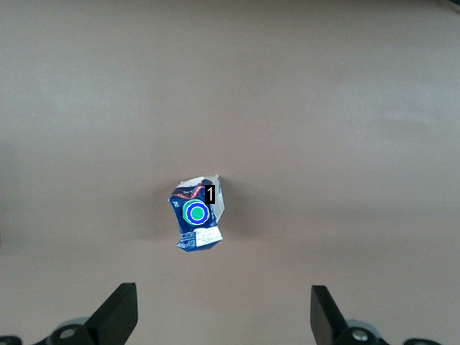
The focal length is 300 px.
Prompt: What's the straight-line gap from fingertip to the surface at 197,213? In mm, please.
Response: 228

